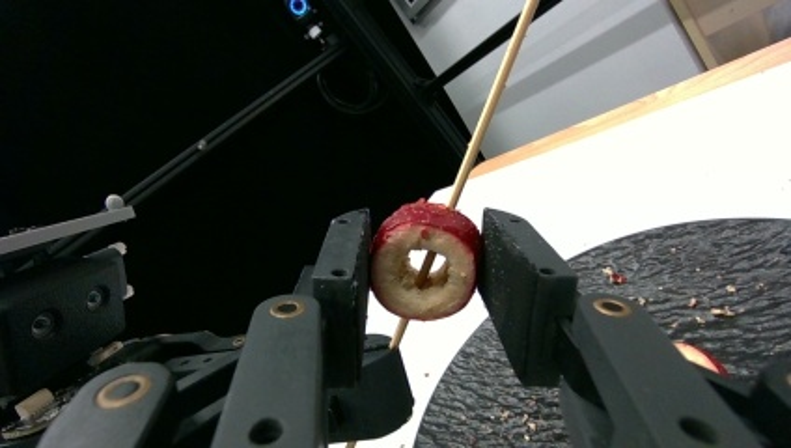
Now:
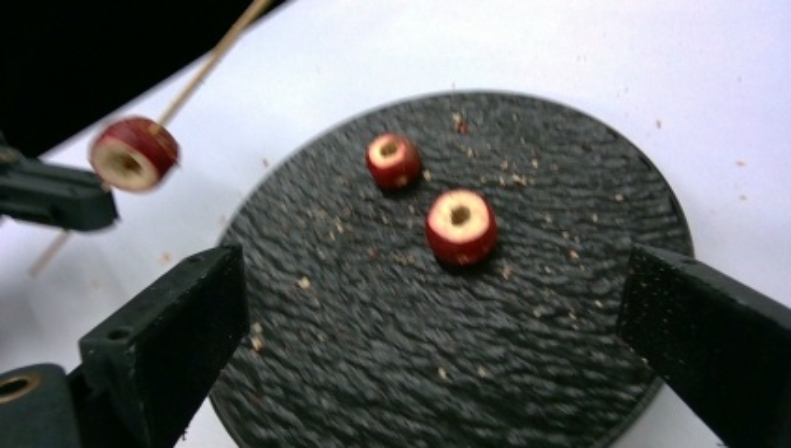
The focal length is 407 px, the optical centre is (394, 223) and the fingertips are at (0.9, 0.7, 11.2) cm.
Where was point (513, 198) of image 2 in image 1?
[727, 334]
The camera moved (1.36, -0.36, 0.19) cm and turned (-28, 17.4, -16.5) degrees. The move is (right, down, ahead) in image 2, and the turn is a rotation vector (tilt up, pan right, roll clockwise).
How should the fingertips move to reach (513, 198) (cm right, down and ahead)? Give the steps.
Match in image 1: (727, 334)
Lens distortion: small
Corrected for the turn = (727, 334) rotated by (28, -17.4, 16.5) degrees = (539, 188)
Parallax in x = 539 - 513 = 26 px
Pixels from centre = 539 - 394 = 145 px
Depth = (focal length * move right - pixels from centre * move ahead) / parallax = (407 * 1.36 - 145 * 0.19) / 26 = (553.52 - 27.55) / 26 = 525.97 / 26 = 20.2 cm
Right of the camera = (x - centre x) * depth / focal length = (513 - 394) * 20.2 / 407 = 5.9 cm
Down from the camera = (y - centre y) * depth / focal length = (198 - 223) * 20.2 / 407 = -1.2 cm
Offset = (right, down, depth) - fingertips = (5.9, -1.2, 20.2) - (0.9, 0.7, 11.2) = (5.0, -1.9, 9.0) cm
Is that point where the fingertips would close? no
